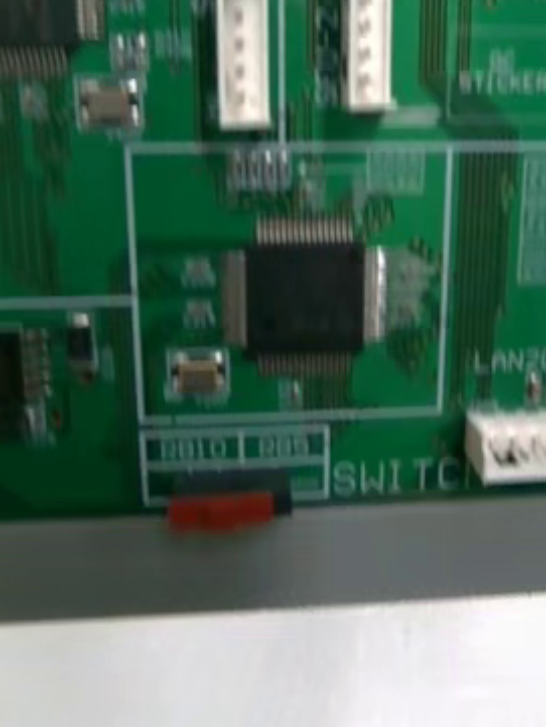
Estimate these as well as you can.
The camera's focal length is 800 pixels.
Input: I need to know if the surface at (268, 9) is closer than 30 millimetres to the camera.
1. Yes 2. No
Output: 2
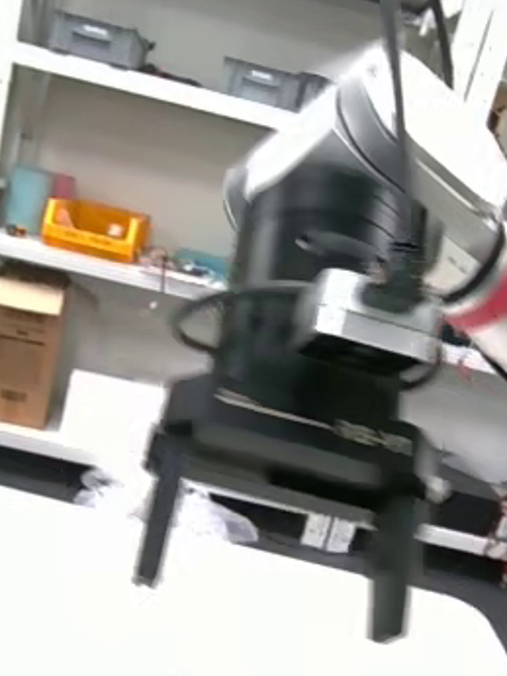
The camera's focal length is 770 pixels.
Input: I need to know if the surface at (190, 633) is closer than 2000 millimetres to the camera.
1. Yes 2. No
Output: 1
